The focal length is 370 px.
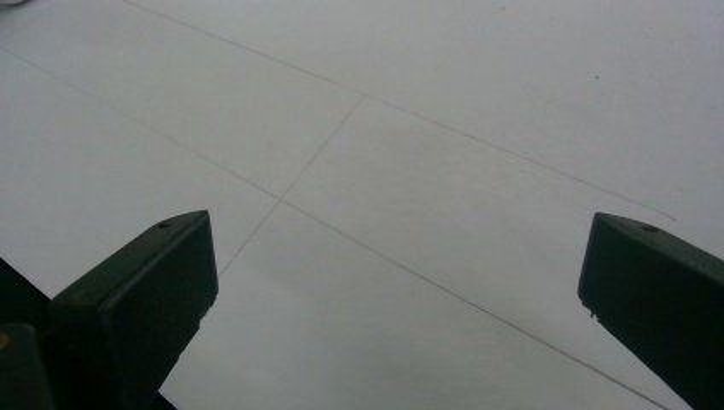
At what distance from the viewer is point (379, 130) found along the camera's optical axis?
0.769 ft

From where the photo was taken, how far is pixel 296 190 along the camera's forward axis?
21.8 centimetres

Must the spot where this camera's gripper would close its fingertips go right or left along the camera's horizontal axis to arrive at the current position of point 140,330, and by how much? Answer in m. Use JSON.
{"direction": "left", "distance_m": 0.046}

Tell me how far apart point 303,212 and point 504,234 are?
0.110 metres

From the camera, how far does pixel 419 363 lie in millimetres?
169

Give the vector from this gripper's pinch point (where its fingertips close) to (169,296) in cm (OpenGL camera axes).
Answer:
(-4.6, -1.1, 4.1)

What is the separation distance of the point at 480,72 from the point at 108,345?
0.838 feet

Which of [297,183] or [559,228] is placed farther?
[297,183]

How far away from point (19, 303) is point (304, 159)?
17.0 cm

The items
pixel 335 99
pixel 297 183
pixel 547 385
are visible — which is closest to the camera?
pixel 547 385

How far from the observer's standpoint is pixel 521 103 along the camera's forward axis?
23.7 cm

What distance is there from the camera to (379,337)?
0.175m

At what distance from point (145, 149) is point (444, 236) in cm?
19.7

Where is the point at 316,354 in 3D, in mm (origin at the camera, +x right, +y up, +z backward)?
(-21, -70, -174)

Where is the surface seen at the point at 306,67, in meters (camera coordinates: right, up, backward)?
(-0.040, 0.099, -0.267)

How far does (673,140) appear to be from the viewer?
215mm

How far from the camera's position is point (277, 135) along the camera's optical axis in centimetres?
23.9

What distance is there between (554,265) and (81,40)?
1.261 feet

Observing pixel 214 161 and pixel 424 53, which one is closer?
pixel 214 161

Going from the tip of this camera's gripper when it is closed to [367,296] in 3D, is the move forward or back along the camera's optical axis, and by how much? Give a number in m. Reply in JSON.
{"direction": "forward", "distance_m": 0.073}

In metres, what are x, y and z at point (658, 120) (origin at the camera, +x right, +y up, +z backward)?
(0.179, 0.051, -0.223)

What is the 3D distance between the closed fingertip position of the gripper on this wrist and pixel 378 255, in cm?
8.5

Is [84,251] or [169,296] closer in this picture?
[169,296]

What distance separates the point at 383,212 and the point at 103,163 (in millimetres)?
185

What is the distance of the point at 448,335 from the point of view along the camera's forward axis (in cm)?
17.3

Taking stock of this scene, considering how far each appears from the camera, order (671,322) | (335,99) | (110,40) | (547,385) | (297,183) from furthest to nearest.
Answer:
(110,40)
(335,99)
(297,183)
(547,385)
(671,322)

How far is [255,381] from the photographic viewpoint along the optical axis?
170mm
